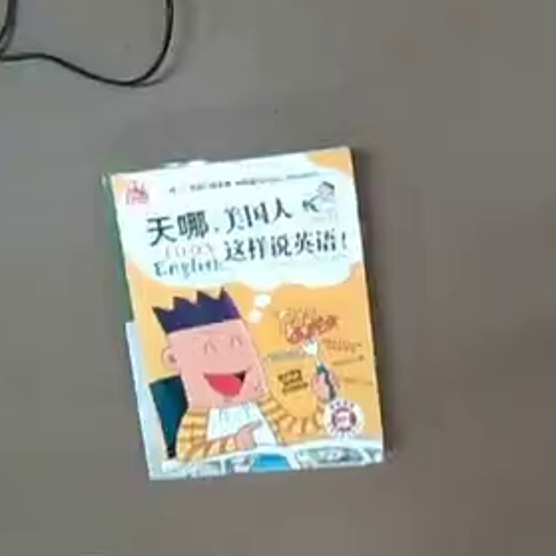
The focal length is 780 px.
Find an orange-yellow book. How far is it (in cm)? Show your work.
Position in the image: (256, 313)
Opposite edges: (231, 163), (268, 471)
Span in the image = sqrt((268 - 231)^2 + (471 - 163)^2) = 310 px
Physical span ≈ 23.5 cm
Depth = focal length * physical span / span in the image = 780 * 23.5 / 310 = 59.1 cm
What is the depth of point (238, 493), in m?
0.632
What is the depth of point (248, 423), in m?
0.593
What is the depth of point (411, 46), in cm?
56.1
